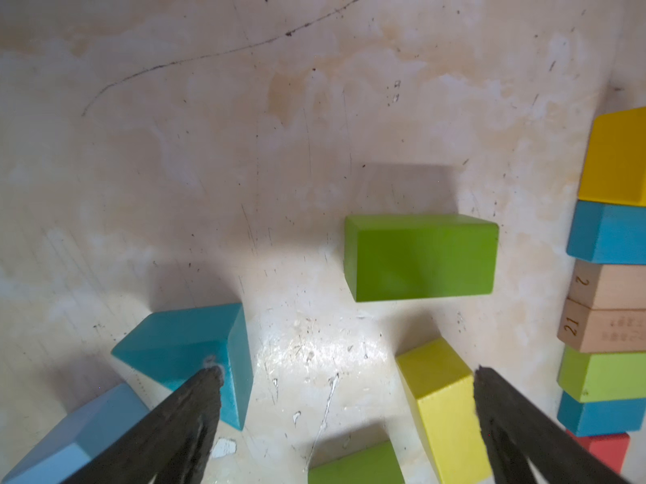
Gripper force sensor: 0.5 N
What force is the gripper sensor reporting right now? 0.5 N
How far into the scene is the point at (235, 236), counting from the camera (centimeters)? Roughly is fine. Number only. 13
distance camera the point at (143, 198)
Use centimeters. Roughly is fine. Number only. 12
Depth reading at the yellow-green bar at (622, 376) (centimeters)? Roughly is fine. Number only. 15
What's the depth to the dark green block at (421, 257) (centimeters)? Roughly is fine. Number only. 11
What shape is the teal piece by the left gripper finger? It is a wedge with a triangular face.
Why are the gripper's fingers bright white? They aren't white; they're black.
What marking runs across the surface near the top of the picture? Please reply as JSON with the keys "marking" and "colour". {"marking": "a long, thin, curved scratch or line", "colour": "dark"}
